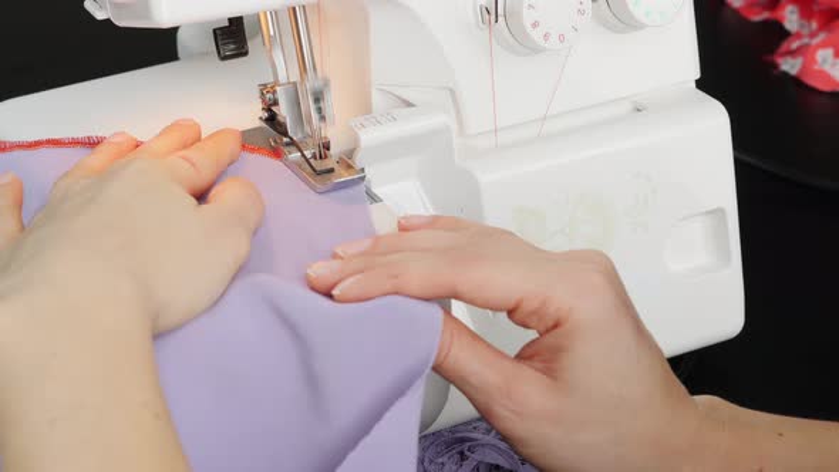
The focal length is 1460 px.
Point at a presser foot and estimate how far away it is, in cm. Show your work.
Location: (319, 168)
Edges: (270, 142), (363, 182)
Apparent size = sqrt((363 - 270)**2 + (182 - 142)**2) = 101 px
Real size ~ 3.7 cm
Depth = focal length * real size / apparent size = 1460 * 3.7 / 101 = 53.5 cm
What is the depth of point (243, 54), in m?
0.666
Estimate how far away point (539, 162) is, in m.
0.558
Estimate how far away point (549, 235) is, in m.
0.564
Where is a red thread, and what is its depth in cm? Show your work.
Location: (492, 73)
Edges: (488, 10), (497, 147)
Apparent size = sqrt((497 - 488)**2 + (147 - 10)**2) = 137 px
Real size ~ 5.2 cm
Depth = focal length * real size / apparent size = 1460 * 5.2 / 137 = 55.4 cm
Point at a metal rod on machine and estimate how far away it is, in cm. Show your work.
Location: (306, 71)
Edges: (297, 6), (320, 158)
Apparent size = sqrt((320 - 297)**2 + (158 - 6)**2) = 154 px
Real size ~ 5.6 cm
Depth = focal length * real size / apparent size = 1460 * 5.6 / 154 = 53.1 cm
